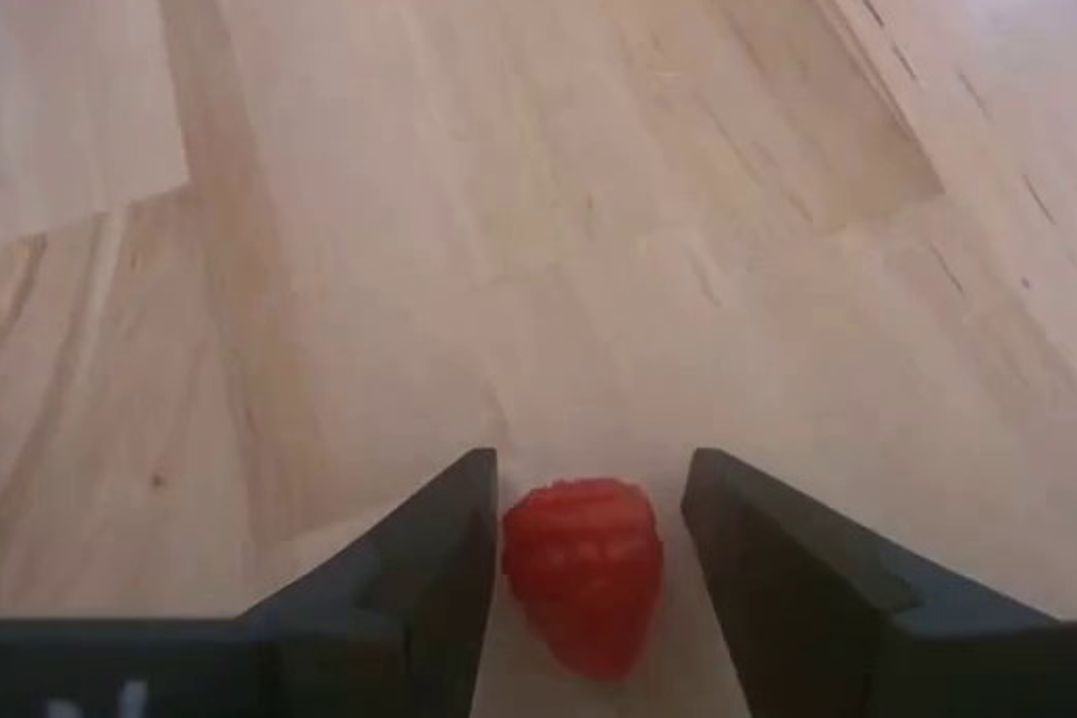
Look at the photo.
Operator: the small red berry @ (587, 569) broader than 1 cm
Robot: Yes
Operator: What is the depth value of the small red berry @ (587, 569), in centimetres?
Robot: Close to 9.2 cm.
